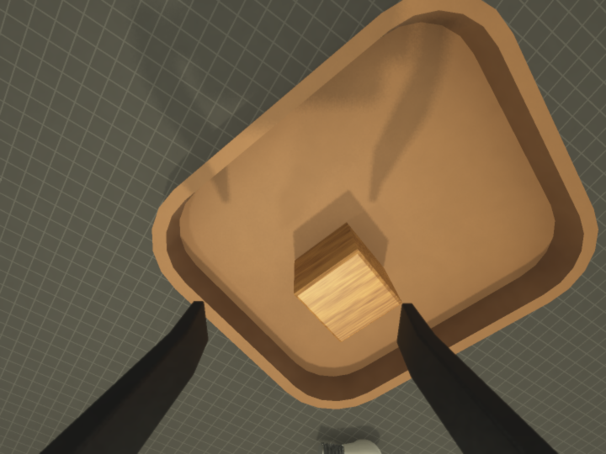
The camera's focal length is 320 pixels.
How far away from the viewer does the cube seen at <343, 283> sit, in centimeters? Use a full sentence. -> From where the picture was taken, the cube seen at <343, 283> is about 15 cm away.
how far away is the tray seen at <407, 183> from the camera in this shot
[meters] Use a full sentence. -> The tray seen at <407, 183> has a depth from the camera of 0.17 m.
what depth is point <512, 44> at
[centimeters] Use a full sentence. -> The camera is separated from point <512, 44> by 13 cm.
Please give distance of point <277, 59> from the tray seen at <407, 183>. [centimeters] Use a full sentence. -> The distance of point <277, 59> from the tray seen at <407, 183> is about 9 cm.
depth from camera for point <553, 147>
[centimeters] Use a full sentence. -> The depth of point <553, 147> is 15 cm.
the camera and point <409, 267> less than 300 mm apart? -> yes
